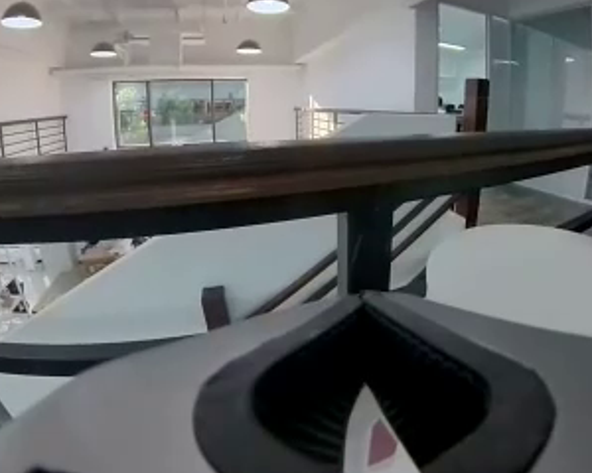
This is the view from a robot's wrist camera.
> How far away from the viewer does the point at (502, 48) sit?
2.86 m
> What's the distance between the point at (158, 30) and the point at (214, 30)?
1.07 m
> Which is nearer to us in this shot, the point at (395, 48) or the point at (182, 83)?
the point at (395, 48)
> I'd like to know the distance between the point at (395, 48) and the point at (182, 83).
4.05 m
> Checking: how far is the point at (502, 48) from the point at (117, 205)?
4.62 m
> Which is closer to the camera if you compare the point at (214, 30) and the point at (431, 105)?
the point at (431, 105)
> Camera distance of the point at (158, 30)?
4.61 m
